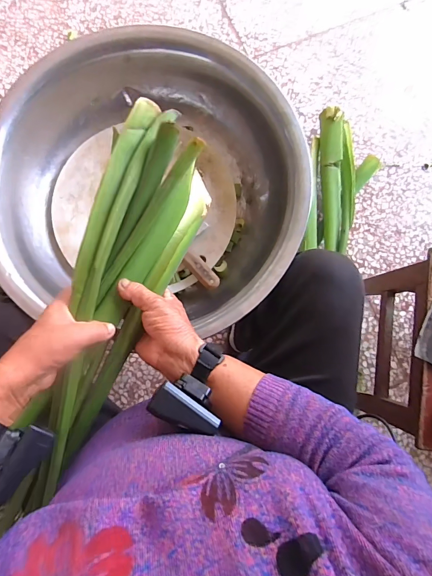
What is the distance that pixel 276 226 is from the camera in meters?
0.591

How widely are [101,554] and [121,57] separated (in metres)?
0.685

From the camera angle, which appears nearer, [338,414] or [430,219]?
[338,414]

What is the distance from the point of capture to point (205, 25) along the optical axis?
986mm

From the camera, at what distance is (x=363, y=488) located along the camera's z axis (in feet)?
0.905

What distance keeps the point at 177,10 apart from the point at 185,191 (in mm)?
911

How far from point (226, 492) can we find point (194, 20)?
1.204 meters

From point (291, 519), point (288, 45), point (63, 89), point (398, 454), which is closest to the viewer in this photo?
point (291, 519)

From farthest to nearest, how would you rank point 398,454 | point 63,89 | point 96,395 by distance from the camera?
point 63,89
point 96,395
point 398,454

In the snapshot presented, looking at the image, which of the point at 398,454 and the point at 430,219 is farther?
the point at 430,219

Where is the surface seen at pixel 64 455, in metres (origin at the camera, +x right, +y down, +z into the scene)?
(-0.174, 0.191, 0.394)

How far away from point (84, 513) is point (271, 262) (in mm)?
408

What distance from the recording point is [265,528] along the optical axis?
0.728 feet

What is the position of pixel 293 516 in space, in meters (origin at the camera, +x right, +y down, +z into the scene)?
(0.047, 0.140, 0.221)

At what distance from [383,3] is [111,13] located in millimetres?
811

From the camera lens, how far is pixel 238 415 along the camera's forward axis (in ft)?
1.153

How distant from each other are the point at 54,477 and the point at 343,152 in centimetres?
90.2

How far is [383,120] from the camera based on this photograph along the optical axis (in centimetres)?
95.9

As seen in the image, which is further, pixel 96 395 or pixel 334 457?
pixel 96 395

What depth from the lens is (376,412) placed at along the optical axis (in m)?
0.745

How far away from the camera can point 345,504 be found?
0.855ft

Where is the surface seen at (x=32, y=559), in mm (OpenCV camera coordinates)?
(-122, 178, 229)

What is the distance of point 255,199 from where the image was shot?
66.5cm
